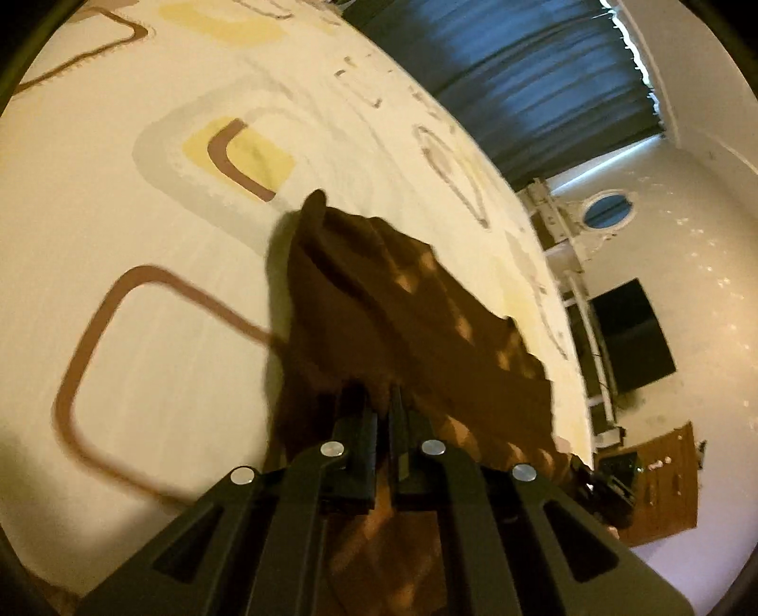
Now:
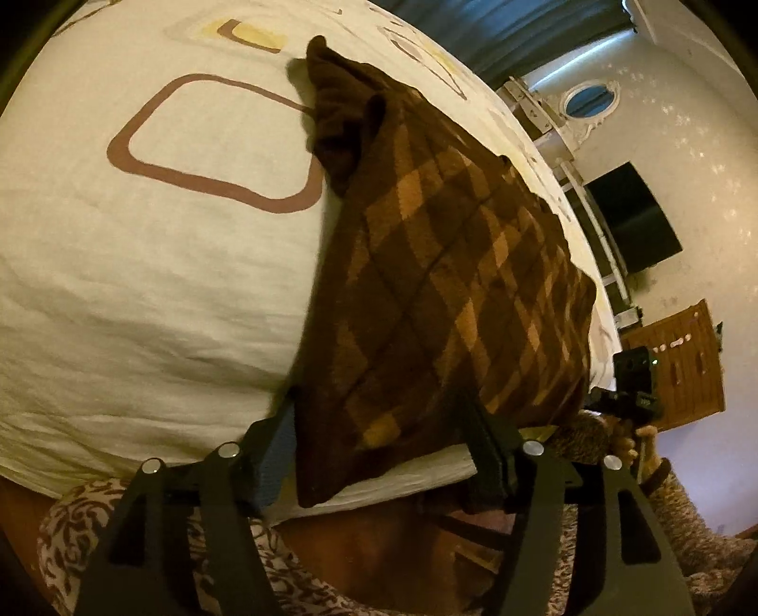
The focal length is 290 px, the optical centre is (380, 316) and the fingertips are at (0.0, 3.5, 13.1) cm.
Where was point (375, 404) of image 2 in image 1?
out of view
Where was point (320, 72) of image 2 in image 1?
[299, 284]
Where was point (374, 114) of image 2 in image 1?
[348, 401]
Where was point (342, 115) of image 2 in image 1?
[311, 390]
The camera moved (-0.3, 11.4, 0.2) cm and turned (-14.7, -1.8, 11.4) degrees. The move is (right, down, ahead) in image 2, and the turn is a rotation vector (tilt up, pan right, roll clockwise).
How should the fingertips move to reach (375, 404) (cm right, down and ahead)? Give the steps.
Match in image 1: out of view, so can't triangulate
Depth by eye ≈ 10.5 cm
Right of the camera = (x - centre x) · depth / focal length = (375 - 380) · 10.5 / 290 = -0.2 cm
Down from the camera = (y - centre y) · depth / focal length = (404 - 316) · 10.5 / 290 = 3.2 cm
Offset = (right, down, depth) - fingertips = (-0.2, 3.2, 10.5) - (0.0, 3.5, 13.1) = (-0.2, -0.3, -2.6) cm
Between the fingers? yes
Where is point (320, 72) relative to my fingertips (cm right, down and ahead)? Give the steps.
Match in image 1: (299, 284)
Lens distortion: too large to triangulate
Depth by eye ≈ 13.6 cm
Right of the camera ≈ -4.0 cm
Down from the camera ≈ -16.0 cm
Offset = (right, down, depth) - fingertips = (-4.0, -16.0, 13.6) - (0.0, 3.5, 13.1) = (-4.0, -19.5, 0.5) cm
Between the fingers? no
